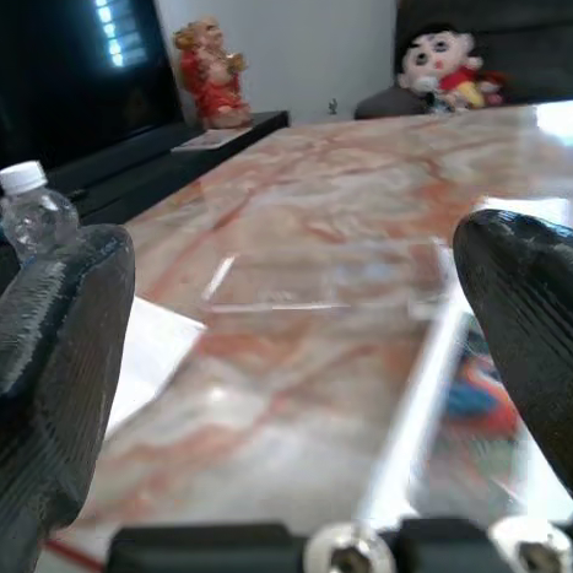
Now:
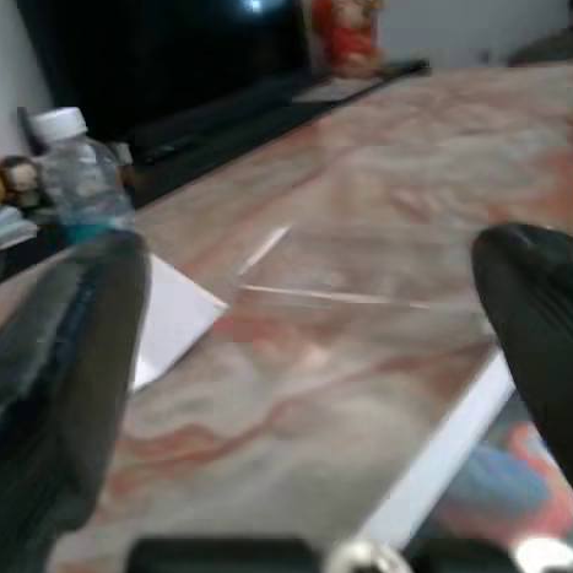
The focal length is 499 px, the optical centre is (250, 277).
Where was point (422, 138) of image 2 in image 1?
[316, 178]
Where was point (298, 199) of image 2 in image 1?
[226, 235]
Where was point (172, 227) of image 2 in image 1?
hidden
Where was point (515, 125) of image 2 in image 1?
[387, 165]
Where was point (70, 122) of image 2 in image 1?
[33, 175]
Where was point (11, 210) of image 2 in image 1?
out of view
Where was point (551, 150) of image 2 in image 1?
[420, 182]
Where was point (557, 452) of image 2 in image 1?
on the gripper
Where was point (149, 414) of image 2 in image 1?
[160, 424]
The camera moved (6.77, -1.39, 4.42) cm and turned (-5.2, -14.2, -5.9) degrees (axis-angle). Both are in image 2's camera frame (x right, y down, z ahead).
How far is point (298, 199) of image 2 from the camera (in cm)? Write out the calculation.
In image 1: (226, 235)
Lens distortion: small
Without the rotation = (226, 235) rotated by (5.2, 14.2, 5.9) degrees = (358, 192)
Shift in x = 358 − 298 = 60 px
Pixels from centre = 358 − 250 = 108 px
Depth = (focal length × move right − pixels from centre × move ahead) / shift = (499 × 6.77 − 108 × 4.42) / 60 = (3378.23 − 477.36) / 60 = 2900.87 / 60 = 48.3 cm
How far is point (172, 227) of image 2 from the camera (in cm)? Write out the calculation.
In image 1: hidden, so can't triangulate
Depth by eye ≈ 49.5 cm
